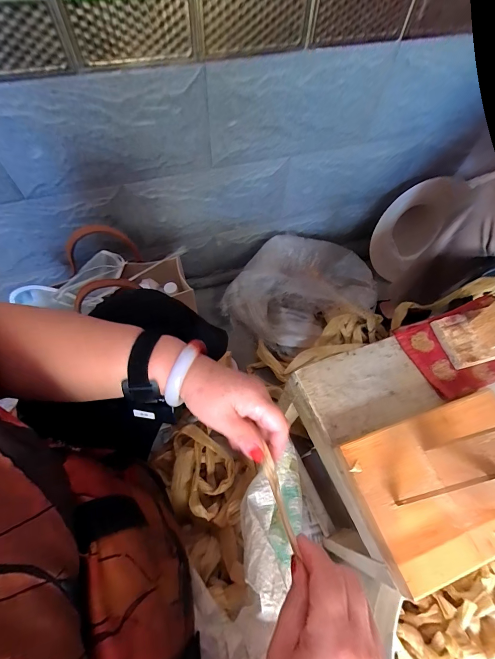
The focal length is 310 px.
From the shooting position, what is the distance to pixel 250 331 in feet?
2.853

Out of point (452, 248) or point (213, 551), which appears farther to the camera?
point (452, 248)

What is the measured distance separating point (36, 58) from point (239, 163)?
1.307ft

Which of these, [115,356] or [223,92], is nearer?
[115,356]

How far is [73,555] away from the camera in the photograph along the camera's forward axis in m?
0.205

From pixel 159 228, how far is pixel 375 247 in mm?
703

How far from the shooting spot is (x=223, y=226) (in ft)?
2.895

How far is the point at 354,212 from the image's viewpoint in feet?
3.319

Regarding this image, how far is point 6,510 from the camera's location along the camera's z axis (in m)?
0.186

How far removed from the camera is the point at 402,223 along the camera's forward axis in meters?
0.980

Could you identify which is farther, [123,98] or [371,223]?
[371,223]

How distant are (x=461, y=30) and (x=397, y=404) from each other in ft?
2.805

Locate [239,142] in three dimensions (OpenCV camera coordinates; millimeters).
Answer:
(-17, -418, 691)

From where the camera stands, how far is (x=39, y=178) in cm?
60.9

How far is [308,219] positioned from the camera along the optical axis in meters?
0.964

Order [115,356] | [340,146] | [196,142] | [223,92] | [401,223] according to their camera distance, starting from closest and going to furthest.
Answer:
1. [115,356]
2. [223,92]
3. [196,142]
4. [340,146]
5. [401,223]

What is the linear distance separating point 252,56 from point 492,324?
2.044 ft

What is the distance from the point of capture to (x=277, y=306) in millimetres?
867

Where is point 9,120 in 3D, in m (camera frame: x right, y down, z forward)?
(-0.403, -0.355, 0.525)

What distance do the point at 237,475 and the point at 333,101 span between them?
31.99 inches

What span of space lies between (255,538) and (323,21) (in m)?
0.869

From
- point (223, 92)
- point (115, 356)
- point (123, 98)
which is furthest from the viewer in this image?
point (223, 92)

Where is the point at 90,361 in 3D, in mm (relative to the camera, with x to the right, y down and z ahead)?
(-151, 31, 298)
